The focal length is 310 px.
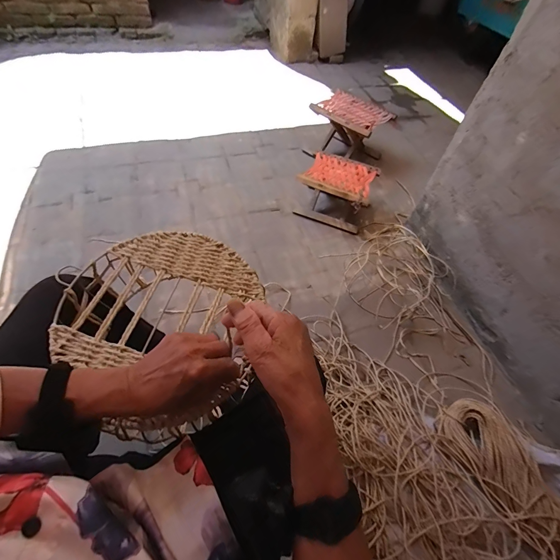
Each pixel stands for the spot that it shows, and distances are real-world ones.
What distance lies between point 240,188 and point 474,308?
105.9cm

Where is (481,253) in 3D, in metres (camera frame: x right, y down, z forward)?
(0.647, -0.084, 1.002)

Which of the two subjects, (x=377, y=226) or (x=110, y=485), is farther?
(x=377, y=226)

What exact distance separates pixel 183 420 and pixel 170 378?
8.5 cm

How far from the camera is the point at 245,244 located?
120.9 centimetres

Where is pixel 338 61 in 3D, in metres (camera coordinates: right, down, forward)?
(0.446, -1.660, 2.375)

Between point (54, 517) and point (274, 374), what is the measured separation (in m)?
0.204

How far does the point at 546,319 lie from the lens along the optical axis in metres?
0.857

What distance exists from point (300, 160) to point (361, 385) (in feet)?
3.686

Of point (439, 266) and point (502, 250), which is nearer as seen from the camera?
point (502, 250)

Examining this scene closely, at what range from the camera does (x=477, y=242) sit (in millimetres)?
1009

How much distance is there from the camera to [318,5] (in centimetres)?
206.6

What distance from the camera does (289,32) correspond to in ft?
6.971

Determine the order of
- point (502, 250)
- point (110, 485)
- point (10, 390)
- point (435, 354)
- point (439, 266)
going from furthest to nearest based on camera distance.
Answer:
point (439, 266), point (435, 354), point (502, 250), point (110, 485), point (10, 390)

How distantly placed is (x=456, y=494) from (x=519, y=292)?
1.891 feet

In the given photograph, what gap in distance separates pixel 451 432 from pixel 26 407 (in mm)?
926

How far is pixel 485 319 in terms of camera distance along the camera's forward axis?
1048 mm

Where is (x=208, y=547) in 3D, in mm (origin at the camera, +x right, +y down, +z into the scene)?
(-72, 272, 318)

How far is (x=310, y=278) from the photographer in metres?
1.159

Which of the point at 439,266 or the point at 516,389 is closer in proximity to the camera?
the point at 516,389

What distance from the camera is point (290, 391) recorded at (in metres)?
0.259

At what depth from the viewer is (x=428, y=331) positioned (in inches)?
41.75

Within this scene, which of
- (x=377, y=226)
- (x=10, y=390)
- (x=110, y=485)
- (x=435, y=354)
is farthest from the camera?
(x=377, y=226)
